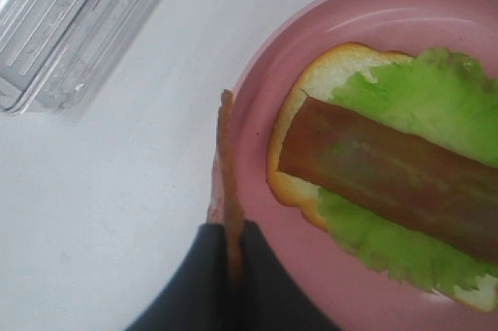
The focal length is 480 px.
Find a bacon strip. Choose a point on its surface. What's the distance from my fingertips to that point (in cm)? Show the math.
Where the fingertips would meet: at (227, 258), depth ≈ 12.0 cm
Bacon strip: at (423, 187), depth ≈ 23.7 cm
Forward = object depth - fingertip depth = 23.7 - 12.0 = 11.7 cm
Right of the fingertips ≈ 9.6 cm
Down from the fingertips ≈ -0.5 cm
Straight-line distance = sqrt(forward^2 + right^2 + down^2) = sqrt(11.7^2 + 9.6^2 + (-0.5)^2) = 15.1 cm
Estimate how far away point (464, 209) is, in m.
0.234
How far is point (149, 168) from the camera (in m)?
0.283
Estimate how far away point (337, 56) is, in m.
0.256
